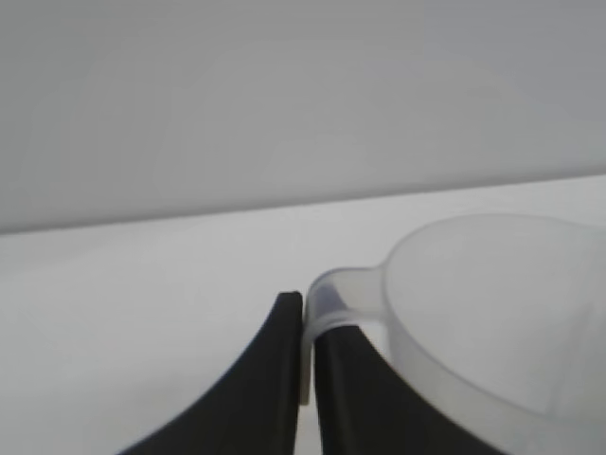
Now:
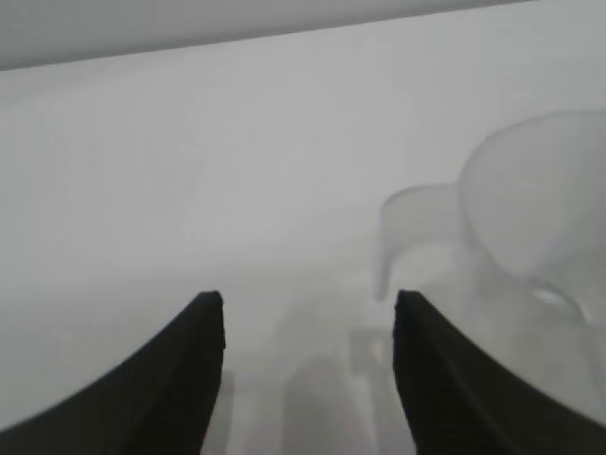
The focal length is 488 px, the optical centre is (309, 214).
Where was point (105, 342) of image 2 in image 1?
out of view
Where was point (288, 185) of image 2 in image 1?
hidden
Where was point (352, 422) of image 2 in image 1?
out of view
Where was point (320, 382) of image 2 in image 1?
out of view
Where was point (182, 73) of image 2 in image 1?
[180, 254]
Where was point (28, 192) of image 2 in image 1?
[29, 388]
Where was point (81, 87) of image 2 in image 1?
[87, 267]
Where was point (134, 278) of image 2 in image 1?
out of view
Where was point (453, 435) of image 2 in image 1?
on the gripper
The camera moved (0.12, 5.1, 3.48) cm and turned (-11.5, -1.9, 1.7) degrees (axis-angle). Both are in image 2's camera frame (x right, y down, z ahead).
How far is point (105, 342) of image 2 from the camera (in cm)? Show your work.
In image 1: out of view, so can't triangulate
Estimated depth: about 17.6 cm
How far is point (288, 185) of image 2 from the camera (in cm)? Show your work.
In image 1: hidden, so can't triangulate
Estimated depth: about 23.1 cm
